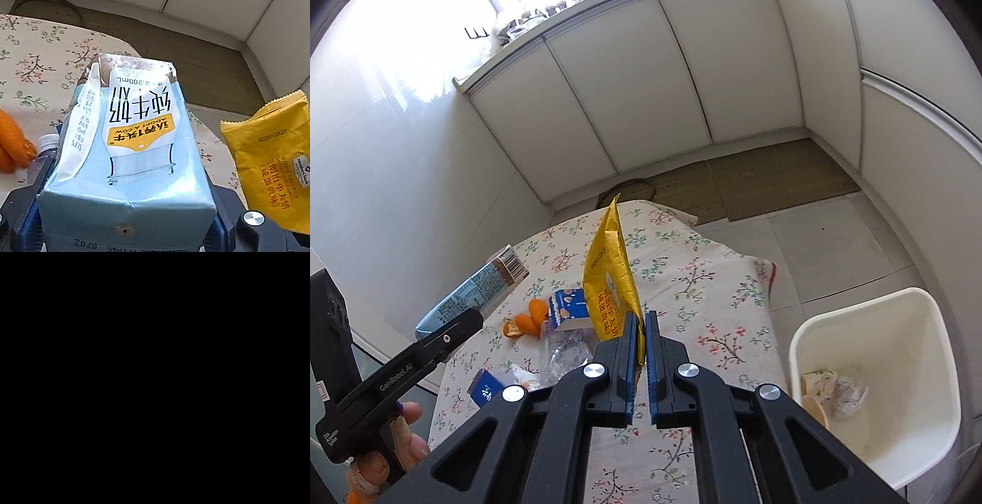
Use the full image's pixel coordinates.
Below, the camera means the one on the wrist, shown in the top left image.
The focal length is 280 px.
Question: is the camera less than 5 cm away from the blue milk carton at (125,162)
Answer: Nope

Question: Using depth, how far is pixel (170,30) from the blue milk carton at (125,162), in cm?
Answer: 106.8 cm

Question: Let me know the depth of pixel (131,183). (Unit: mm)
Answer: 81 mm

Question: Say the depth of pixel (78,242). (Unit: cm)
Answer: 7.9 cm

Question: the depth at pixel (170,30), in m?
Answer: 1.079 m

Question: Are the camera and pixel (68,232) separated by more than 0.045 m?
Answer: Yep

